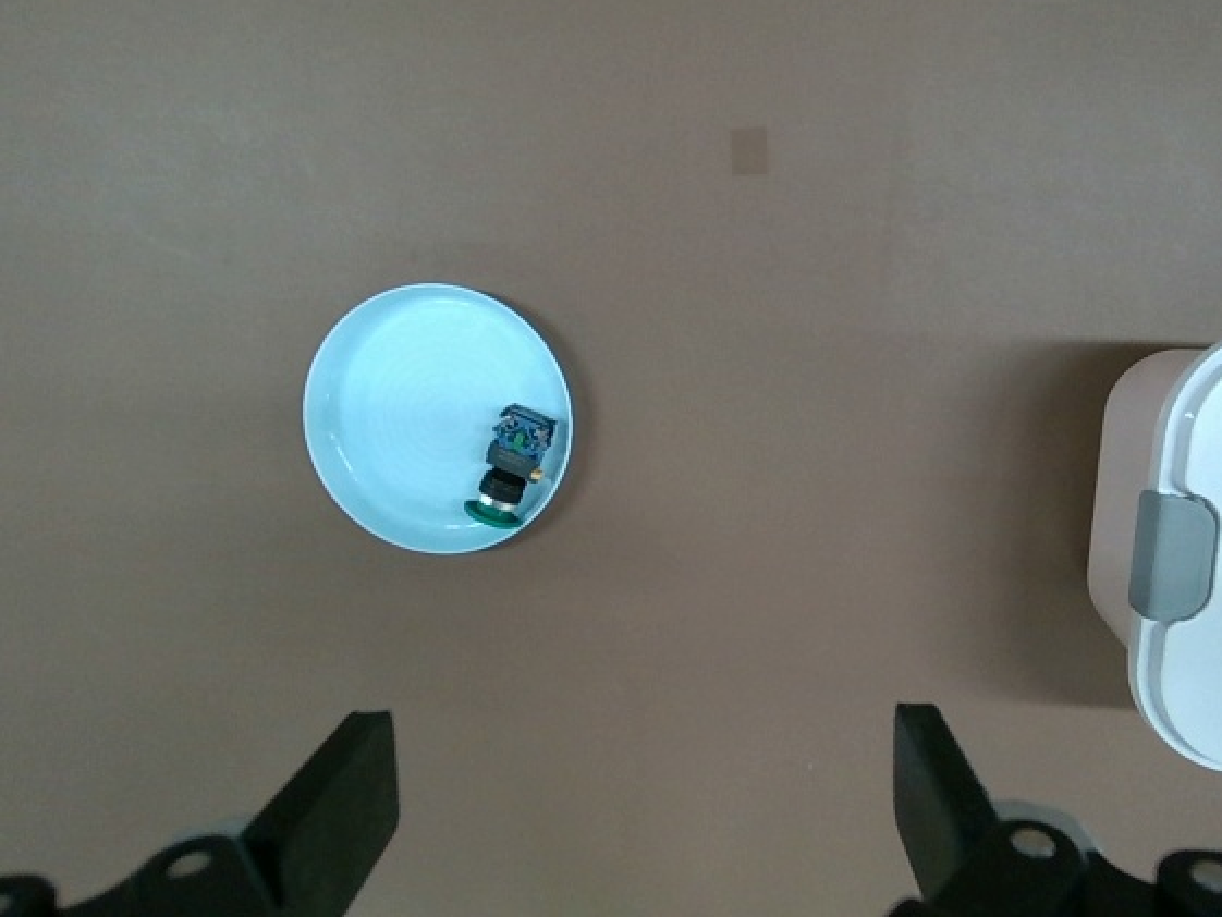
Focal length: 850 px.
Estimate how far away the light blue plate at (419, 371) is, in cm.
58.2
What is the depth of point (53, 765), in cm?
63.8
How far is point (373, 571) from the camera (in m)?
0.604
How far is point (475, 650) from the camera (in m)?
0.608
